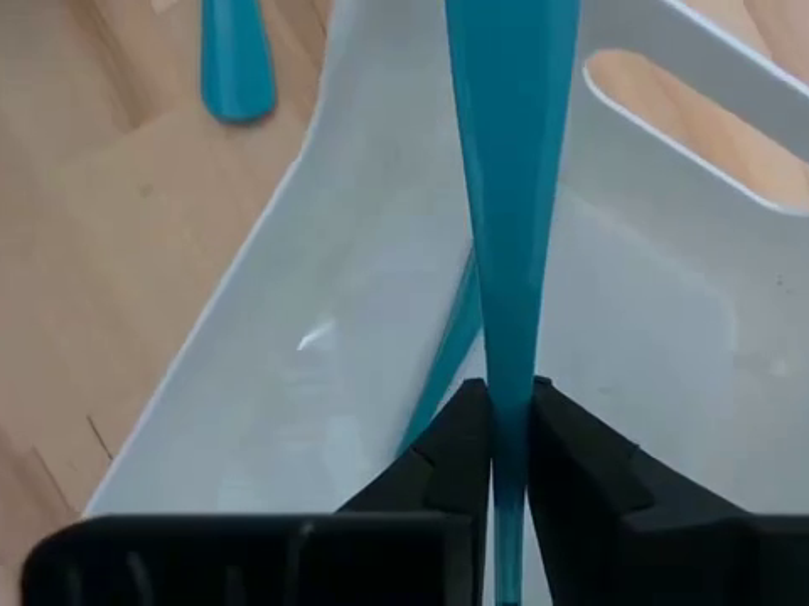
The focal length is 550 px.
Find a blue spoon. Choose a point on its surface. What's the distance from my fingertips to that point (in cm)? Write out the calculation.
Where the fingertips would meet: at (514, 399), depth ≈ 10.9 cm
Blue spoon: at (236, 59), depth ≈ 15.3 cm
Ahead = object depth - fingertip depth = 15.3 - 10.9 = 4.4 cm
Right of the fingertips ≈ -7.4 cm
Down from the fingertips ≈ -8.8 cm
Distance = √(ahead² + right² + down²) = √(4.4² + (-7.4)² + (-8.8)²) = 12.3 cm
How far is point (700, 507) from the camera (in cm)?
6.0
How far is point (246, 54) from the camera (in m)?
0.154
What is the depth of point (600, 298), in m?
0.163
